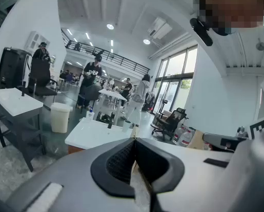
Prompt: How far is the cup near 128,125 from where the picture was taken, in feet?
Response: 3 feet

Prompt: Of the surface at 205,99 and the surface at 80,61, which sits deeper in the scene?
Response: the surface at 80,61

Prompt: The surface at 68,68 — depth, in feet?
Response: 17 feet

Prompt: So how far away from us is the surface at 161,119 in this picture, in feet?
Response: 7 feet

Prompt: Please tell me the depth of the surface at 187,125 as seen from the camera. Report lengths in feet.
Response: 8 feet

Prompt: The surface at 205,99 from the surface at 68,68, distance, in feet?
Response: 29 feet

Prompt: Which has the larger depth value, the surface at 205,90 or the surface at 184,85?
Response: the surface at 184,85

Prompt: If you stretched a string from the cup near 128,125 straight to the surface at 187,125, how long would it be, in feet?
Response: 8 feet

